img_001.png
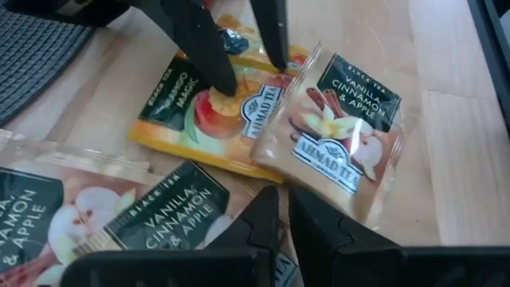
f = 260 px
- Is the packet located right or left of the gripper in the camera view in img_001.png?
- Right
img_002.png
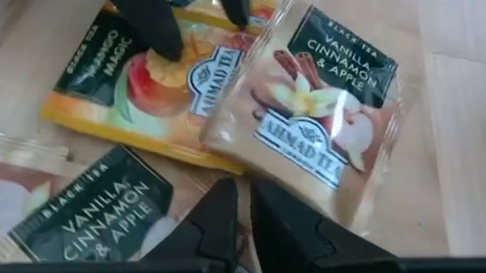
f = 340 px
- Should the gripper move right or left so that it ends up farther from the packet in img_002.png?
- Left
